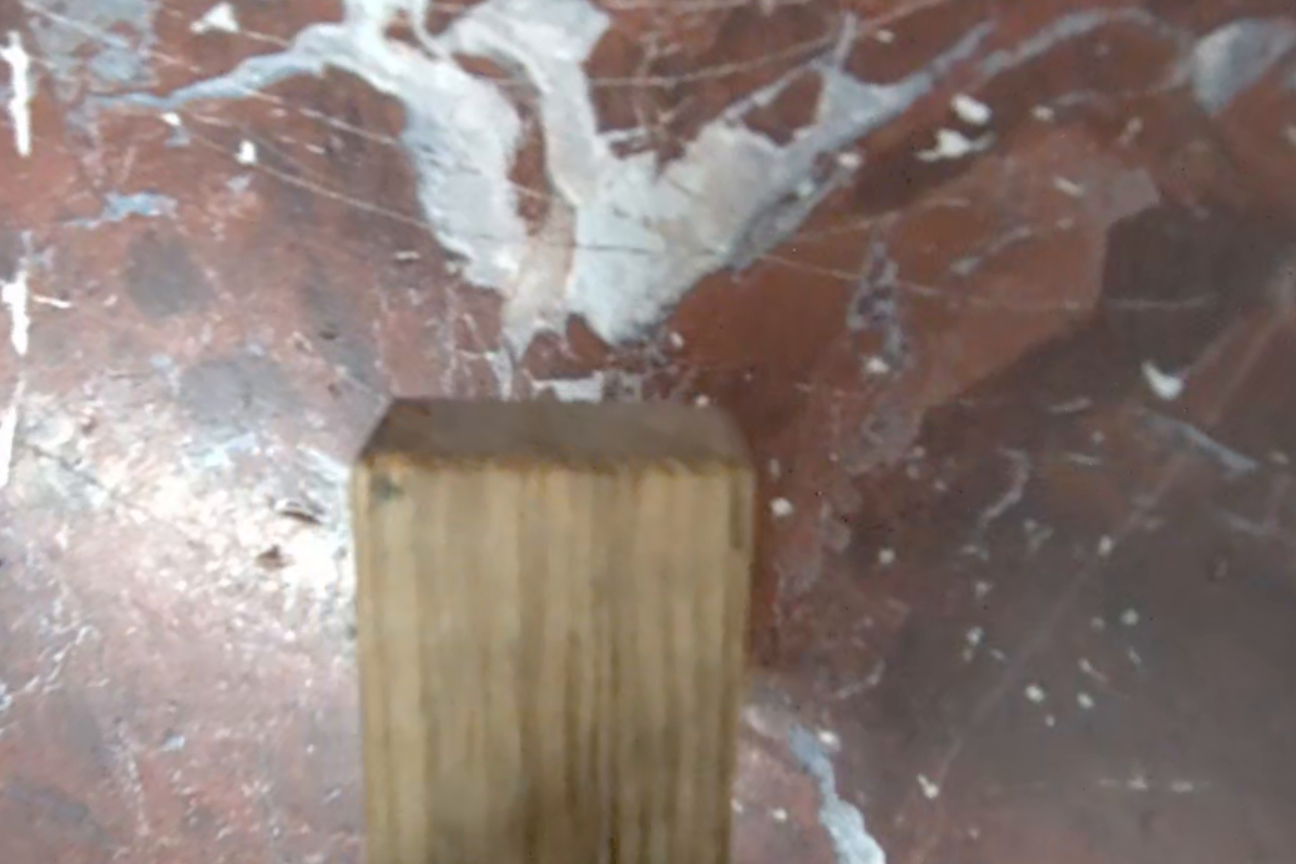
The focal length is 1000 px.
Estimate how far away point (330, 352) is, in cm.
11.8
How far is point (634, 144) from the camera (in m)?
0.110
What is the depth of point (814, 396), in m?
0.114
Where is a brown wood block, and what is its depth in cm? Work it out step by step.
Pixel: (550, 525)
Opposite edges: (364, 759), (730, 779)
Span in the image = √((730 - 364)² + (779 - 759)²) = 367 px
True span ≈ 2.9 cm
Distance from the camera = focal length · true span / span in the image = 1000 · 2.9 / 367 = 7.9 cm
